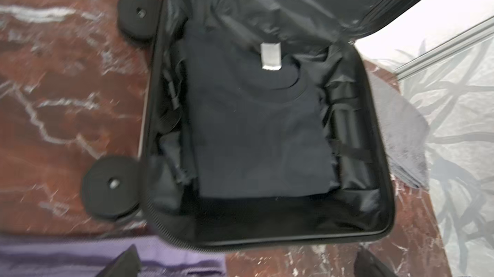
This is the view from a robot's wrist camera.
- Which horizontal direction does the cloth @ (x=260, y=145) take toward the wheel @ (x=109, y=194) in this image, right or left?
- Left
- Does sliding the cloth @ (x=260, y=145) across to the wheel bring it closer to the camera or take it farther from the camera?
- Closer
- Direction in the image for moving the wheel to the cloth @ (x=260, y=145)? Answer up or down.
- Up
